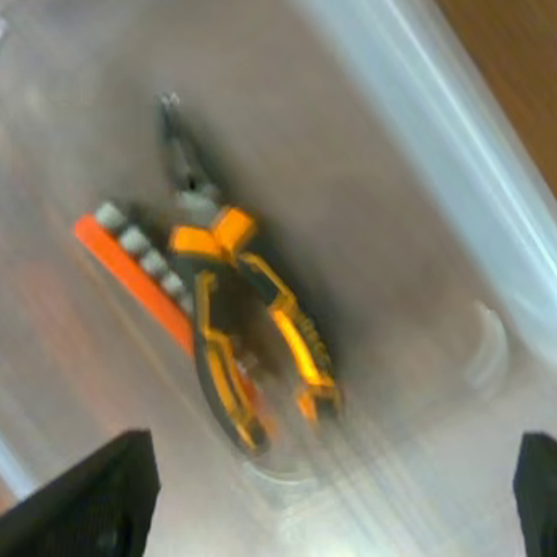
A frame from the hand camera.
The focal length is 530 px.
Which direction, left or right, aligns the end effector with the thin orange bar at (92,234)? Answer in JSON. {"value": "left"}
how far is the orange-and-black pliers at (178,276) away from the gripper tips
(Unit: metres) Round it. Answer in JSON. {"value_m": 0.16}
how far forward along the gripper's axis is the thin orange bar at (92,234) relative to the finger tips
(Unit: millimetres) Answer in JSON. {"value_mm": 157}
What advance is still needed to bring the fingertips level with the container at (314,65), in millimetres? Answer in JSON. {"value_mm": 193}
